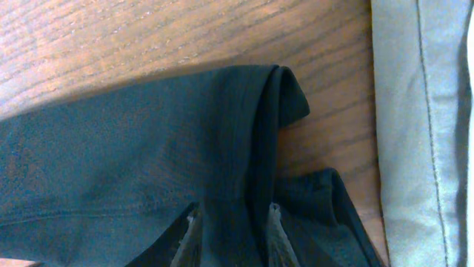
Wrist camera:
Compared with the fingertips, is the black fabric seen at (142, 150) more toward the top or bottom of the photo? top
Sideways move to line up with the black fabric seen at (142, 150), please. left 46 millimetres
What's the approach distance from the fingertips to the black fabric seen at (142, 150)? approx. 33 millimetres
